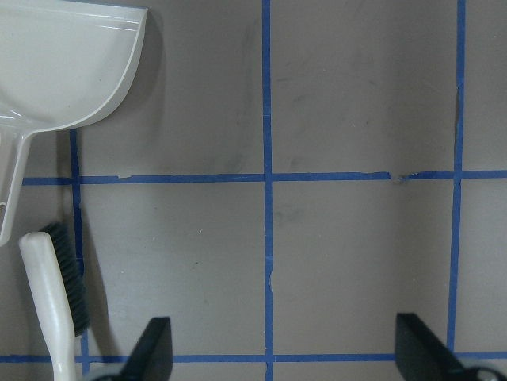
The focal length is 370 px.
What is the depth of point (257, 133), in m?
0.46
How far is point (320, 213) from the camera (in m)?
0.47
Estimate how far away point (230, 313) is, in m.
0.48
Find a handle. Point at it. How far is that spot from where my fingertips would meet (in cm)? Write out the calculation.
Where the fingertips would meet: pixel (282, 324), depth ~ 16.0 cm
Handle: pixel (36, 245), depth ~ 41.4 cm
Ahead = object depth - fingertip depth = 41.4 - 16.0 = 25.4 cm
Right of the fingertips ~ -25.9 cm
Down from the fingertips ~ 0.3 cm
Straight-line distance = sqrt(ahead**2 + right**2 + down**2) = sqrt(25.4**2 + (-25.9)**2 + 0.3**2) = 36.3 cm
